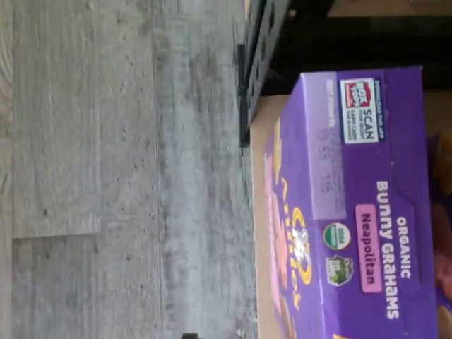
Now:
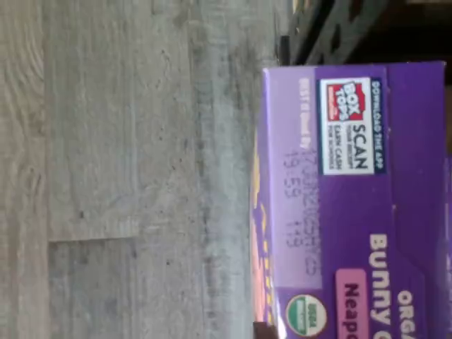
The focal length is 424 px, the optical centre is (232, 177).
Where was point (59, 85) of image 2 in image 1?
[27, 88]
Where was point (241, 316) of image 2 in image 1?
[198, 309]
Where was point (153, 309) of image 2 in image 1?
[113, 303]
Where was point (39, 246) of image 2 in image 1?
[4, 241]
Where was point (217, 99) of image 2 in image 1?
[179, 102]
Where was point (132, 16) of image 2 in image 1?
[98, 24]
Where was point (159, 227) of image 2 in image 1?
[120, 223]
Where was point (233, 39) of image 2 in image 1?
[194, 46]
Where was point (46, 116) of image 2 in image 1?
[14, 117]
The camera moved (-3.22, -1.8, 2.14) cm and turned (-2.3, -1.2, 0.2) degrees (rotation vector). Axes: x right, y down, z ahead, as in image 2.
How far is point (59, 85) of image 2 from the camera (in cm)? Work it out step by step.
Same point in image 1: (27, 88)
Lens distortion: small
Without the rotation = (27, 88) rotated by (2.3, 1.2, -0.2) degrees = (36, 72)
Shift in x = 36 - 59 = -23 px
Pixels from centre = 36 - 232 = -196 px
Depth = (focal length * move right - pixels from centre * move ahead) / shift = (424 * (-3.22) - (-196) * 2.14) / (-23) = (-1365.28 - (-419.44)) / (-23) = -945.84 / (-23) = 41.1 cm
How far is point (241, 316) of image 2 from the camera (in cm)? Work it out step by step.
Same point in image 1: (198, 309)
Lens distortion: small
Without the rotation = (198, 309) rotated by (2.3, 1.2, -0.2) degrees = (208, 290)
Shift in x = 208 - 241 = -33 px
Pixels from centre = 208 - 232 = -24 px
Depth = (focal length * move right - pixels from centre * move ahead) / shift = (424 * (-3.22) - (-24) * 2.14) / (-33) = (-1365.28 - (-51.36)) / (-33) = -1313.92 / (-33) = 39.8 cm
